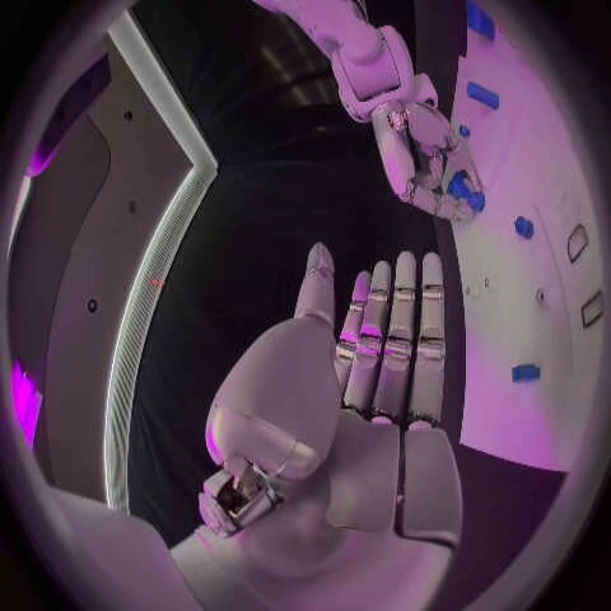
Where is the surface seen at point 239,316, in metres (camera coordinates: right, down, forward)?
(-0.337, 0.044, 0.808)

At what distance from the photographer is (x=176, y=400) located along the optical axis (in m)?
0.768

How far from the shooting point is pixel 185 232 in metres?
1.219

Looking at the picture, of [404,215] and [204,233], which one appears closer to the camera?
[404,215]

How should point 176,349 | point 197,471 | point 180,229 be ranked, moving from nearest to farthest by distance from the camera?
point 197,471, point 176,349, point 180,229

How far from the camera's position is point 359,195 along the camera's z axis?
829 mm

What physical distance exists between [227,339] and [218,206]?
88.0 centimetres

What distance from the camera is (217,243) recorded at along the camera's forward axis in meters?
1.020

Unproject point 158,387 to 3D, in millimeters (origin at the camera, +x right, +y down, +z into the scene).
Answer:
(-985, 434, 827)

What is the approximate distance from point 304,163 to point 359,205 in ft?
1.662

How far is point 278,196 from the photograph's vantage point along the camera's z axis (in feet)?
3.231

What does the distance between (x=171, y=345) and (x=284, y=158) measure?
51.70 inches

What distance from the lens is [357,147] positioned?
37.64 inches

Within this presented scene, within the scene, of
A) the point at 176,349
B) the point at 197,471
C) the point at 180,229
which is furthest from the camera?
the point at 180,229

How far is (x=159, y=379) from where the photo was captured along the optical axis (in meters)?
0.842

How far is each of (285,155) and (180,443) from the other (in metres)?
1.674

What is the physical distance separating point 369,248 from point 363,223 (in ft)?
0.403

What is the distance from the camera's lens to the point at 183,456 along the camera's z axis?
65.9 cm

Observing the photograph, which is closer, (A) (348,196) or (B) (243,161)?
(A) (348,196)

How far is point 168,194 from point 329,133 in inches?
53.28

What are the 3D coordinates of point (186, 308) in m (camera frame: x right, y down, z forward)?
(-0.775, 0.018, 0.937)

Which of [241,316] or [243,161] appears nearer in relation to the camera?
[241,316]

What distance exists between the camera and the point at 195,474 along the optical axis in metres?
0.619
